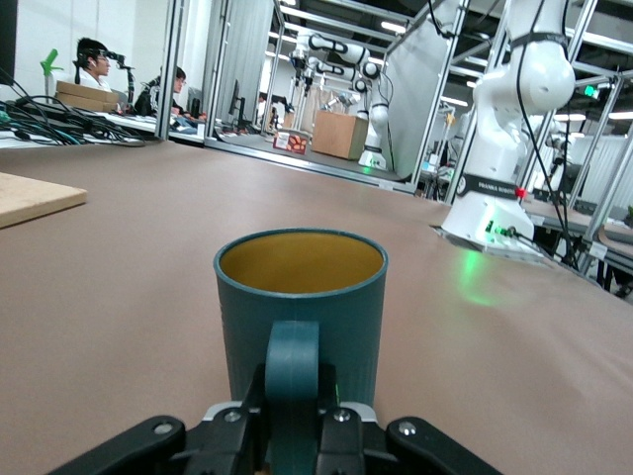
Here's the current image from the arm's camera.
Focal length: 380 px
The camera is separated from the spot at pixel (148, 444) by 10.1 centimeters.
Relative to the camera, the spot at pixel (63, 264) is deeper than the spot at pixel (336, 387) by 20.4 centimeters.
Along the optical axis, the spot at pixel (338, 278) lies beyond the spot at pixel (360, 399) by 3.9 centimeters.
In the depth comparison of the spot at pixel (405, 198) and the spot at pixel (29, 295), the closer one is the spot at pixel (29, 295).
